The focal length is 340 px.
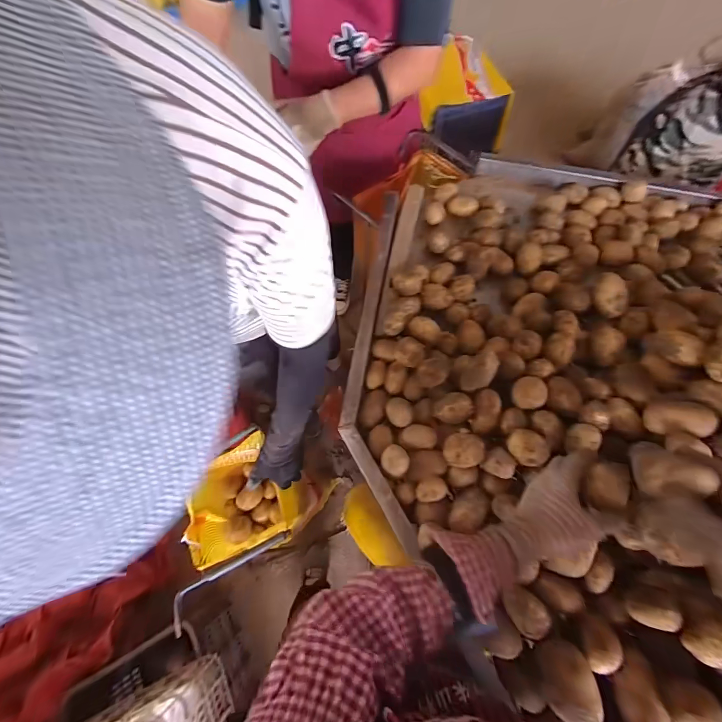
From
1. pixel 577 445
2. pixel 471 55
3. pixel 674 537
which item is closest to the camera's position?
pixel 674 537

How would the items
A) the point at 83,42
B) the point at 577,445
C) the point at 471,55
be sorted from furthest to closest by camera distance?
the point at 471,55
the point at 577,445
the point at 83,42

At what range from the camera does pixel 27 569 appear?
127mm

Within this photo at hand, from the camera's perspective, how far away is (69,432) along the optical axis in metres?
0.12

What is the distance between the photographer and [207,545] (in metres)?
0.68

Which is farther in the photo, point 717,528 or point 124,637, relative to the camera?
point 124,637

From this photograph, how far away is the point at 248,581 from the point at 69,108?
145.0cm

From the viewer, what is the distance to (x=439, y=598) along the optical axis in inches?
12.91

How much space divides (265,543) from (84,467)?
0.59m

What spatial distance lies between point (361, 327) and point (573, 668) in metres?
0.53

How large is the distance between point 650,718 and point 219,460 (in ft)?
2.40

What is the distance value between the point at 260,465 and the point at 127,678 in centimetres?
115.5

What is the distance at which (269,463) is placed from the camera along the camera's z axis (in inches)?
23.84

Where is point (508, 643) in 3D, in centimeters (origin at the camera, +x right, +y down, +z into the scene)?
(18.3, 35.0, 41.9)

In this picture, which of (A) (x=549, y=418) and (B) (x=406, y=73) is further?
(B) (x=406, y=73)

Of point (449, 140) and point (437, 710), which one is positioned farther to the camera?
point (449, 140)

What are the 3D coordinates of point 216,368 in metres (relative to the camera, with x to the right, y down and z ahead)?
(-0.059, 0.003, 0.137)

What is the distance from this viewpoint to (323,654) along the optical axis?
0.26 meters

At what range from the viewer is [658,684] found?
38.0 centimetres

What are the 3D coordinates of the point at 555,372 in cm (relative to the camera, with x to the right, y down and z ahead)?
(33.0, 1.9, 57.3)

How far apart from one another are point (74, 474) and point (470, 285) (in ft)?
2.26

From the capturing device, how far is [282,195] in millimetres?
238

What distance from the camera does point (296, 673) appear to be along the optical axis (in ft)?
0.81
